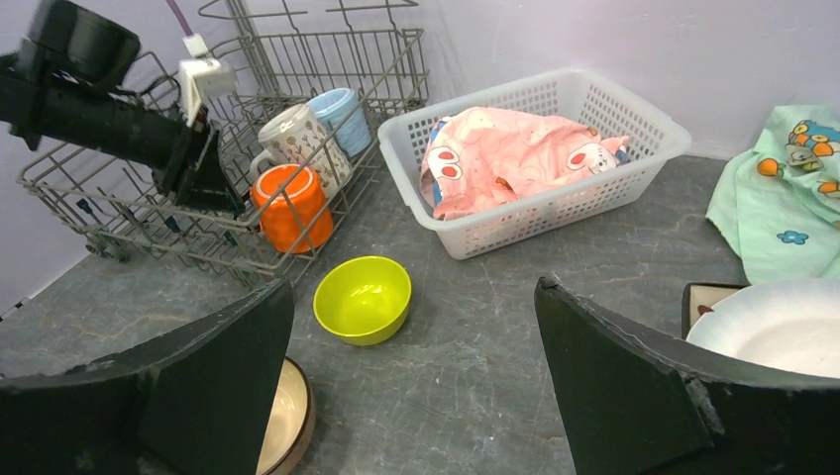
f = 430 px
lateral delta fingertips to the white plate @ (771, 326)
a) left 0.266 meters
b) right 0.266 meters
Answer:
b
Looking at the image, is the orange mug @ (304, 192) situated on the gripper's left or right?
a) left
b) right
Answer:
a
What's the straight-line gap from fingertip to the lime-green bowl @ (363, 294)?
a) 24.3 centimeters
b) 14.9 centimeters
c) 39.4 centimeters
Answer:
c
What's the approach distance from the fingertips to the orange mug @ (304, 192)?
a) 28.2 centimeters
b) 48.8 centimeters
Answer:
a
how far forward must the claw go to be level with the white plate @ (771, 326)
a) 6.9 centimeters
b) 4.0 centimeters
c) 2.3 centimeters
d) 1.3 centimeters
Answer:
a
